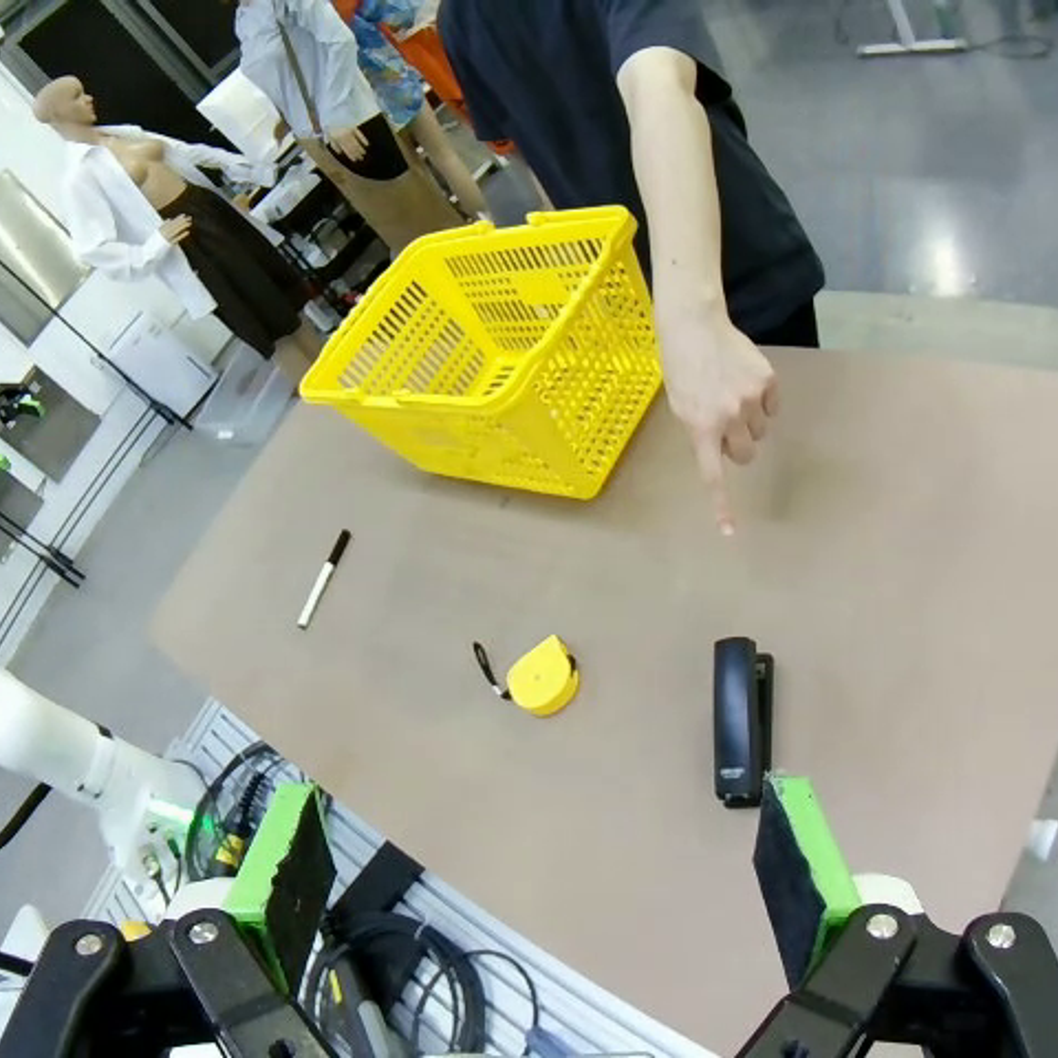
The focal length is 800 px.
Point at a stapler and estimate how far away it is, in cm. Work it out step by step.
Location: (739, 717)
Opposite edges: (742, 638), (742, 807)
Apparent span = 807 - 638 = 169 px
Real span: about 12.0 cm
Depth = focal length * real span / apparent span = 800 * 12.0 / 169 = 56.8 cm
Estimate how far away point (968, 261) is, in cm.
190.4
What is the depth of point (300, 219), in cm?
296.7
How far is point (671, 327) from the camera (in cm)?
57.8
